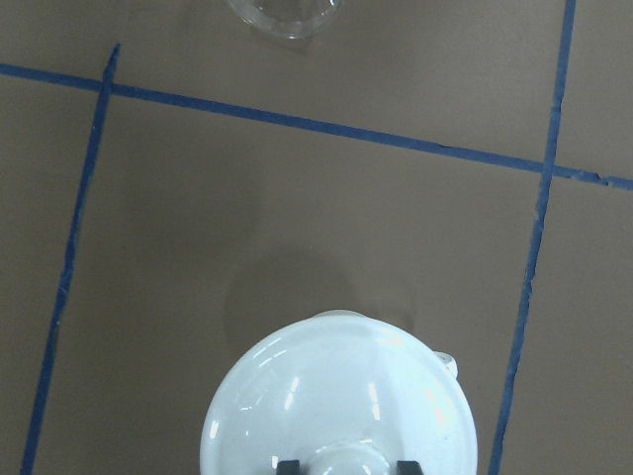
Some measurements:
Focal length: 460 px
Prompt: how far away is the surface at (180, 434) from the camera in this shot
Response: around 35.5 cm

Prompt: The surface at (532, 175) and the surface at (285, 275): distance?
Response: around 20.3 cm

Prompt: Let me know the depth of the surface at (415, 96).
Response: around 34.6 cm

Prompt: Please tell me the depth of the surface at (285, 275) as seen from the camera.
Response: around 34.7 cm

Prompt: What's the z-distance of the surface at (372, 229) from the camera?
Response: around 34.7 cm

